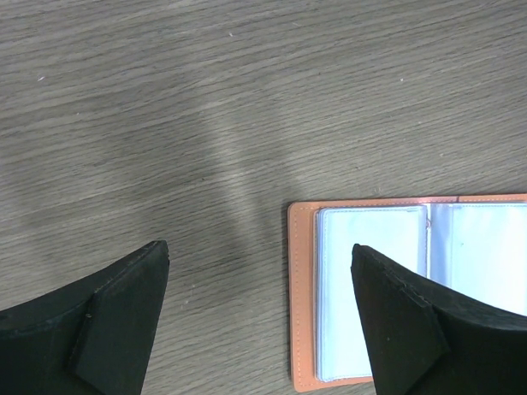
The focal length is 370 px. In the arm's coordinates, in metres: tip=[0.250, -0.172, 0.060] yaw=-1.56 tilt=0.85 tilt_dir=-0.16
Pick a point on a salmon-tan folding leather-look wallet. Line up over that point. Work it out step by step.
Salmon-tan folding leather-look wallet: pixel (465, 239)
Going straight down, the gripper lands at: (241, 237)
Offset right in the image ≈ 0.129 m
Offset up in the image ≈ -0.003 m
Image right, in the arm's axes = (cos(yaw), sin(yaw)) = (cos(-1.56), sin(-1.56)) = (0.011, -1.000)
Image up, in the arm's axes = (-sin(yaw), cos(yaw)) = (1.000, 0.011)
Move = offset right * image right + offset up * image up = 0.129 * (0.011, -1.000) + (-0.003) * (1.000, 0.011) = (-0.002, -0.129) m
Target = tip + move = (0.250, -0.172) + (-0.002, -0.129) = (0.248, -0.301) m
Distance to move = sqrt((-0.002)^2 + (-0.129)^2) = 0.129 m
Lined up before moving (within 0.02 m)? 0.129 >= 0.02, so no
